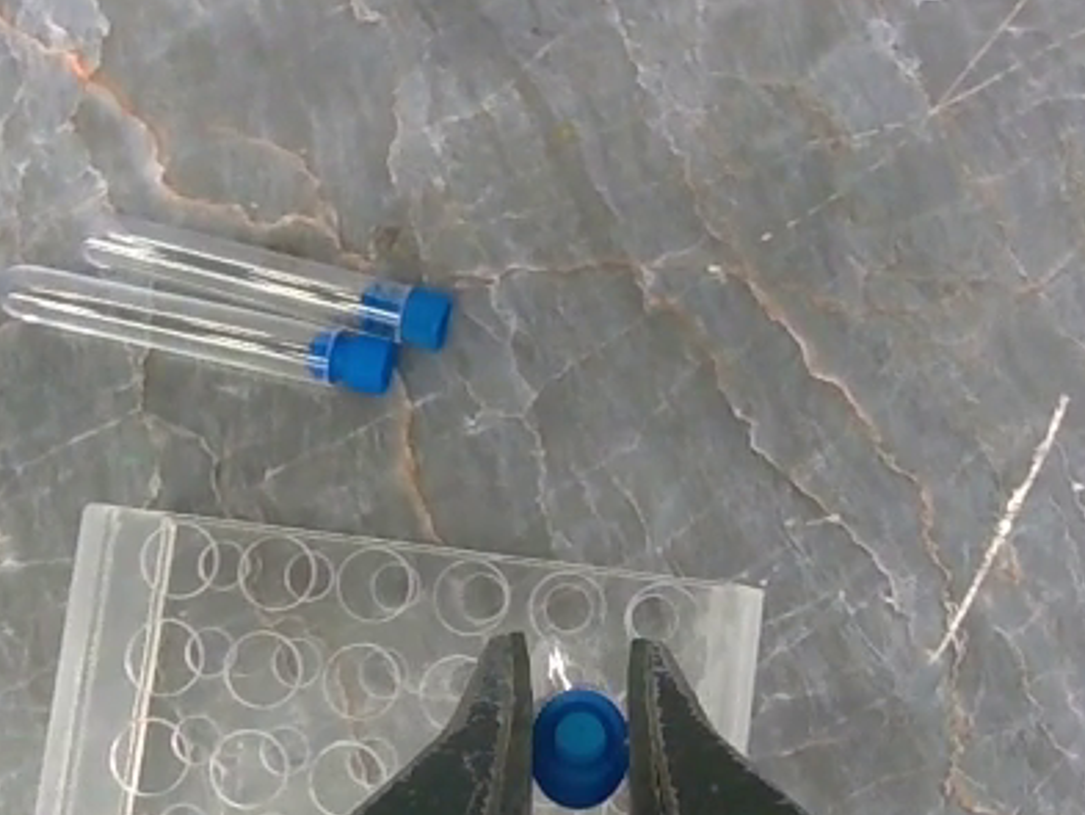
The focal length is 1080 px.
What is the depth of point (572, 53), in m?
0.253
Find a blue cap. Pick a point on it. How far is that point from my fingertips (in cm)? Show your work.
Where the fingertips would meet: at (588, 667), depth ≈ 14.9 cm
Blue cap: at (581, 727), depth ≈ 12.9 cm
Forward = object depth − fingertip depth = 12.9 − 14.9 = -2.0 cm
Right of the fingertips ≈ -0.1 cm
Down from the fingertips ≈ 0.5 cm
Total distance = √(forward² + right² + down²) = √((-2.0)² + (-0.1)² + 0.5²) = 2.1 cm
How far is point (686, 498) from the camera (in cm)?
24.6
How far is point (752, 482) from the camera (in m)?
0.247
